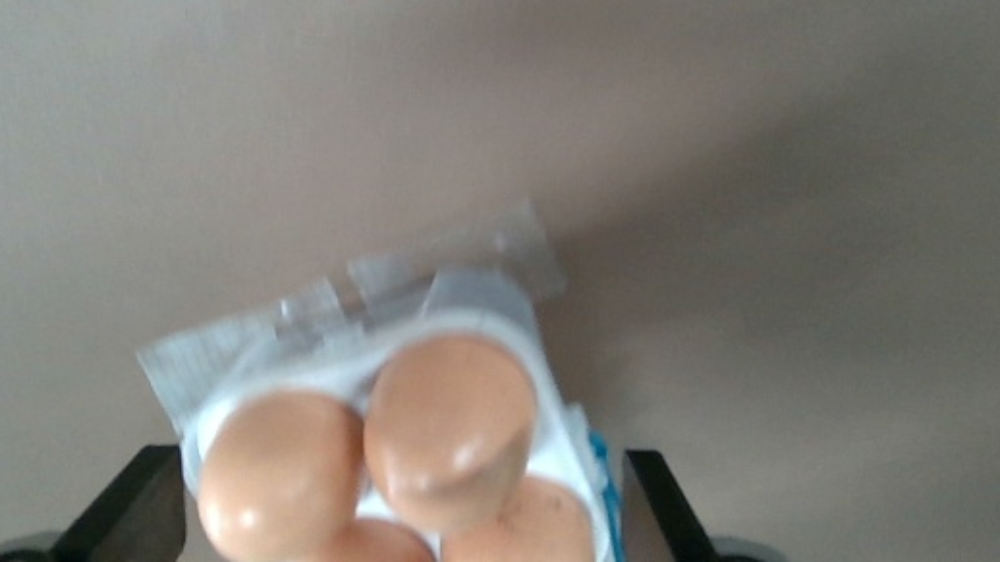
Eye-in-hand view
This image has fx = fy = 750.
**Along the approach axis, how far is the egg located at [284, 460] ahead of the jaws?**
roughly 2.2 centimetres

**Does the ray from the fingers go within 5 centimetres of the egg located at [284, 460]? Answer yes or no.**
yes

